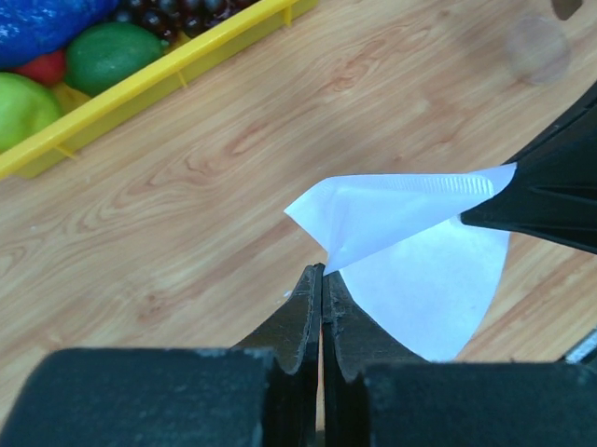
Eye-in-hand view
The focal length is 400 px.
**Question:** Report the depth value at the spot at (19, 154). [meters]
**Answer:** Roughly 0.34 meters.

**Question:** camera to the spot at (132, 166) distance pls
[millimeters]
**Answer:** 400 millimeters.

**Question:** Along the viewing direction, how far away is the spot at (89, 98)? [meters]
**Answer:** I'd estimate 0.39 meters.

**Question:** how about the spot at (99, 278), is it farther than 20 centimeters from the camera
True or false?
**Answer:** true

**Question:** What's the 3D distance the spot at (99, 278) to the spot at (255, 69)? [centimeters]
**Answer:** Estimated: 26 centimeters.

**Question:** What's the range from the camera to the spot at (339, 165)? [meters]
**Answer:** The spot at (339, 165) sits about 0.41 meters away.

